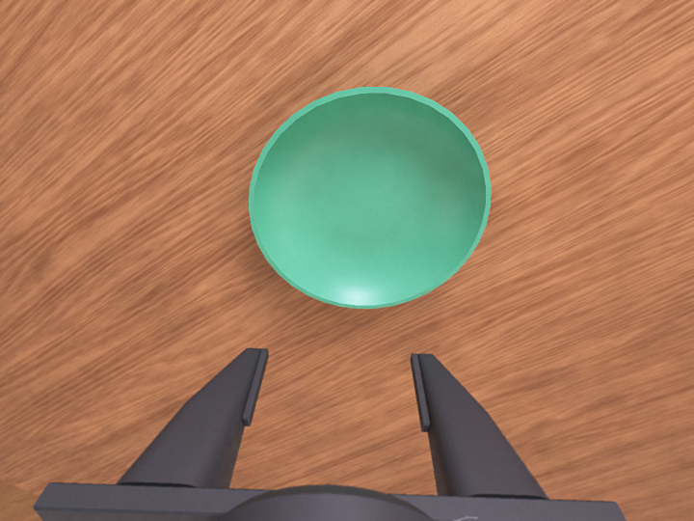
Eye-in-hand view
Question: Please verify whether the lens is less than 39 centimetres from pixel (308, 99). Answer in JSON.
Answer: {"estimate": true}

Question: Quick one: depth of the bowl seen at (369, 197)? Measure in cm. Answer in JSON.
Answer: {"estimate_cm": 24.9}

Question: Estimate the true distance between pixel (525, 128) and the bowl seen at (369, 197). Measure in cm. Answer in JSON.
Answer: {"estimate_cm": 10.3}

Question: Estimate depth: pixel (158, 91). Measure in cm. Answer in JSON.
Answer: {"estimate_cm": 21.6}

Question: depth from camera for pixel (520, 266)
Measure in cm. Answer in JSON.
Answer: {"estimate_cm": 28.6}

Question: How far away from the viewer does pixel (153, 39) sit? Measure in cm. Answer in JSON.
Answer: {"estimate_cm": 20.2}

